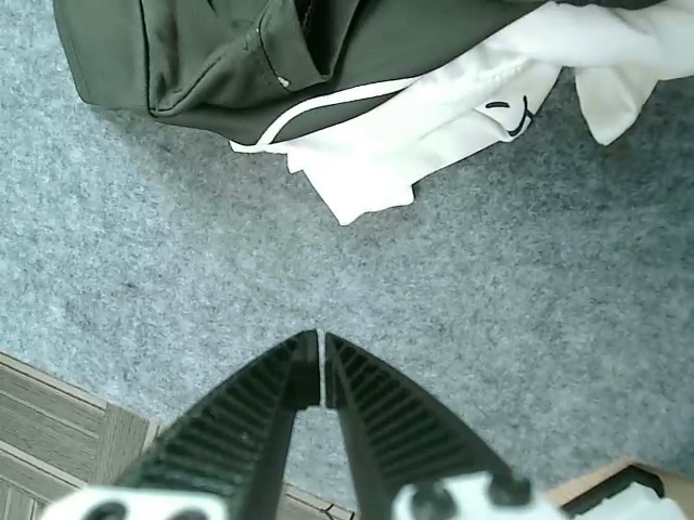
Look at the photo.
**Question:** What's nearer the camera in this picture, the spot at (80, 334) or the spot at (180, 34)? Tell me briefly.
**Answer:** Going with the spot at (180, 34).

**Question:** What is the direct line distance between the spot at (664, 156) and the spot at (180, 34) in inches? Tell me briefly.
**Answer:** Looks like 8.3 inches.

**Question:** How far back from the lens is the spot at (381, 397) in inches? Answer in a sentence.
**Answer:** I'd estimate 4.2 inches.

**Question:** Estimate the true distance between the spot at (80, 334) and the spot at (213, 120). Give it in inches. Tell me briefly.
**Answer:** Close to 6.7 inches.

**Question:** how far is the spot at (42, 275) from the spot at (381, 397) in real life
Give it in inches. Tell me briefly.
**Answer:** Around 10.6 inches, point to point.

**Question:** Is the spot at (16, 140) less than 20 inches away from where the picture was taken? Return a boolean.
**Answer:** True

